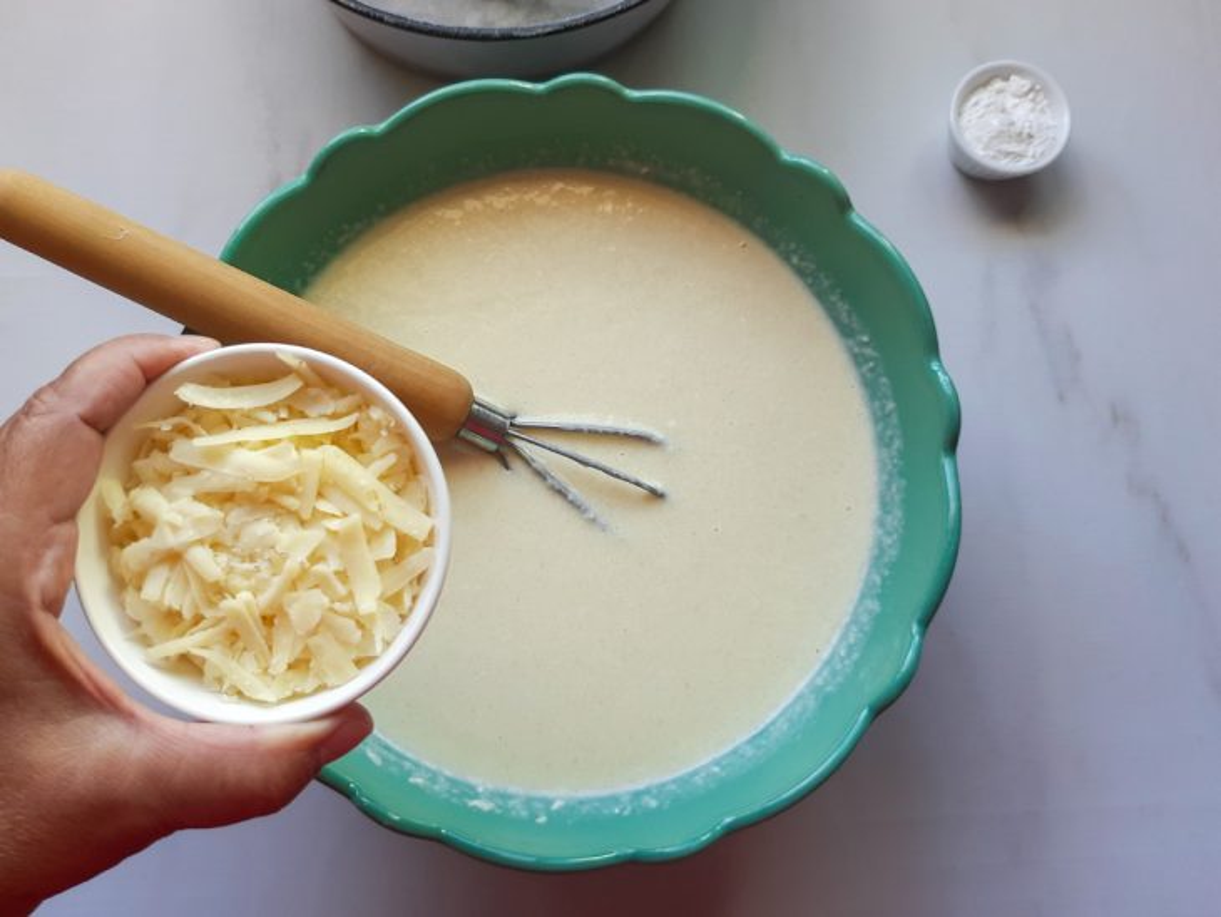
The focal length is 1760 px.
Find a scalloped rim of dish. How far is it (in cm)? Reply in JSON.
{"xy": [950, 469], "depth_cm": 51.0}
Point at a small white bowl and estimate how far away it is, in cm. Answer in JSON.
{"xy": [109, 588], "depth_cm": 45.4}
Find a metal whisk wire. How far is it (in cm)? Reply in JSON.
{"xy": [524, 445], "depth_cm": 53.7}
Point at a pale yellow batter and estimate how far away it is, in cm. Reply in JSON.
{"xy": [669, 568], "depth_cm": 53.2}
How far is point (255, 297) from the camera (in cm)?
48.9
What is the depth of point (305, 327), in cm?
49.3
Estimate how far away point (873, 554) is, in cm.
54.0
